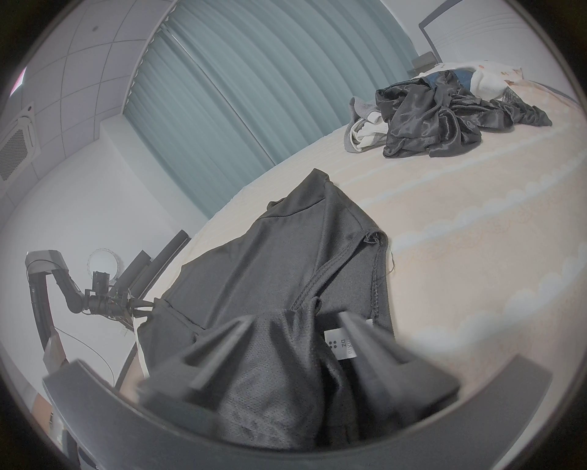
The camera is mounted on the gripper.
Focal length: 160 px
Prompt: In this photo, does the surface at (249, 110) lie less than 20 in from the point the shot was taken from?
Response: No

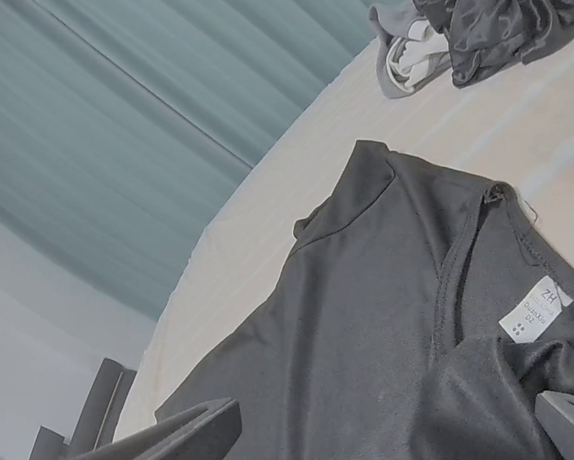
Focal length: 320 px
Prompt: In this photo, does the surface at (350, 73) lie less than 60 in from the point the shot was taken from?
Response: Yes

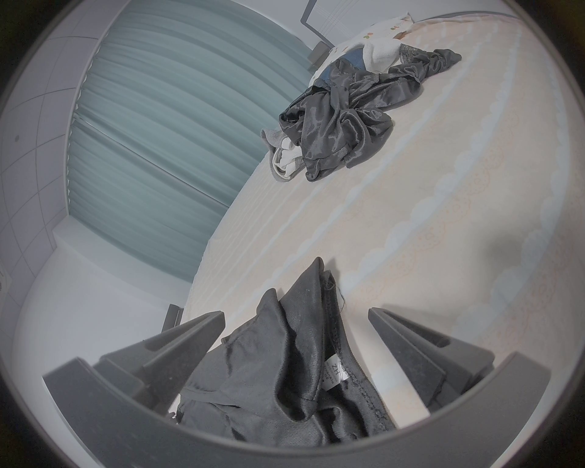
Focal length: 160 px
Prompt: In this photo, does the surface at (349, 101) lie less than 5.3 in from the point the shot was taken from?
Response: No

